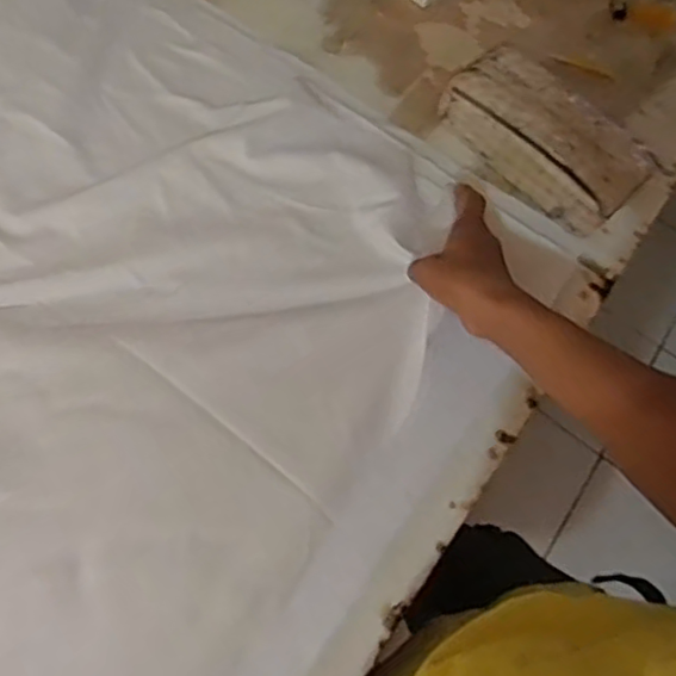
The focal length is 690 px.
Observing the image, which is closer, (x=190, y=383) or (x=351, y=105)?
(x=190, y=383)

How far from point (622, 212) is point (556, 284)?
12.1 cm

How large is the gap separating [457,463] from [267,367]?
0.637 ft

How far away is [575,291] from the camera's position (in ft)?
2.453

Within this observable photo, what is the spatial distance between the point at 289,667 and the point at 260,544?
0.316 ft

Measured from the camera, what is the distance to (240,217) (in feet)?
2.312

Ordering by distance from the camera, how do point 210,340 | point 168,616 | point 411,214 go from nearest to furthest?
point 168,616
point 210,340
point 411,214

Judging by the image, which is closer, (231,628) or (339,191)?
(231,628)

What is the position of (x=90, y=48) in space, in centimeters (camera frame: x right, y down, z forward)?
(-28.2, -32.9, 72.4)

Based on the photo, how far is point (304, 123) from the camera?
731 mm

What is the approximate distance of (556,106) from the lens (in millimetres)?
737

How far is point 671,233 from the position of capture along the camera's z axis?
178.5 centimetres

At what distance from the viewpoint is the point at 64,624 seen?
0.540 metres

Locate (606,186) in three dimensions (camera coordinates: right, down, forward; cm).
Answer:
(26.6, -15.5, 71.4)

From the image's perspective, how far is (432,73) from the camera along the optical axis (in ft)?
2.704

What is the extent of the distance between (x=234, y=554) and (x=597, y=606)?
0.265 metres

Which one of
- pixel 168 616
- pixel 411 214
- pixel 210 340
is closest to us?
pixel 168 616

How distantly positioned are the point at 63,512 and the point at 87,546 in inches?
1.28

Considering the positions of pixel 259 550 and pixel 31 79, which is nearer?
pixel 259 550

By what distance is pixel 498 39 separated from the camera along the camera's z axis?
2.730ft

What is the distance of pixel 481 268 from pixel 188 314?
27.3 cm

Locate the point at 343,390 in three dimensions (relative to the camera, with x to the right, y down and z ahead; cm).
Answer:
(0.3, 4.5, 65.1)

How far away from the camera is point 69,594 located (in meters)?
0.545
